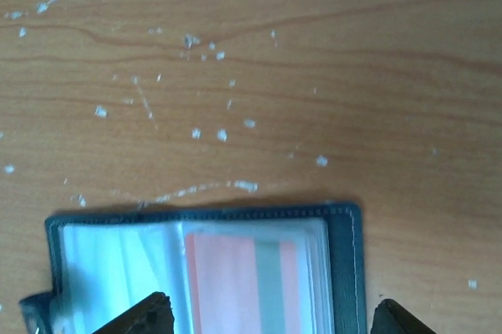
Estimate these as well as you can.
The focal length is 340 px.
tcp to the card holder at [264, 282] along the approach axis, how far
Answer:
I'd say 1.4 inches.
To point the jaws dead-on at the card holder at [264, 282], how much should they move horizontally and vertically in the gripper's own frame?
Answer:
It's 0.2 inches to the left and 0.9 inches down in the gripper's frame.
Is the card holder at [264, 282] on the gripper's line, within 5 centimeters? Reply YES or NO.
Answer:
YES
